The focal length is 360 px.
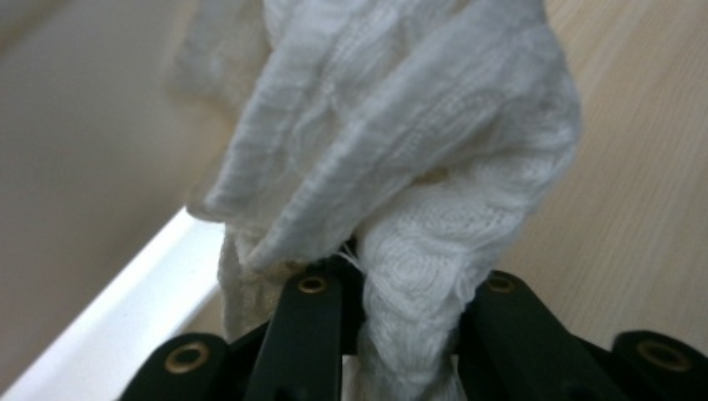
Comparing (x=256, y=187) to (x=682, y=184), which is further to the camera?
(x=682, y=184)

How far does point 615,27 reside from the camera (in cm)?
20.4

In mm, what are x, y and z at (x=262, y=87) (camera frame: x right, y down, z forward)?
(-16, -20, 65)

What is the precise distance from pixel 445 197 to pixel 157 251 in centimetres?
17.0

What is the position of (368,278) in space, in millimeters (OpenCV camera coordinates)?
(3, 15, 73)

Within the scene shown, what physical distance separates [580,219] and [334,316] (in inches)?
5.55

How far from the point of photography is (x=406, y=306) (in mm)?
68

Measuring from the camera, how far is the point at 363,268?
0.075 meters

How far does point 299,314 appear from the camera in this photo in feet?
0.217

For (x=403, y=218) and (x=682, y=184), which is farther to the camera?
(x=682, y=184)

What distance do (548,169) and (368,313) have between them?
4.3 centimetres

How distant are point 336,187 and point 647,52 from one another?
0.218 meters

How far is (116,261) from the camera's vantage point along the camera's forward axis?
0.188m

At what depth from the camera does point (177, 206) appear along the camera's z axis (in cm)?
19.8

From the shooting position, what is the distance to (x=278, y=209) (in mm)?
76

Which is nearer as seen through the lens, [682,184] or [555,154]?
[555,154]

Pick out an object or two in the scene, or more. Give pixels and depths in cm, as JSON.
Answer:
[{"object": "crumpled white cloth", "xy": [401, 126], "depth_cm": 6.0}]

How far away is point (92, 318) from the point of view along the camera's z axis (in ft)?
0.575
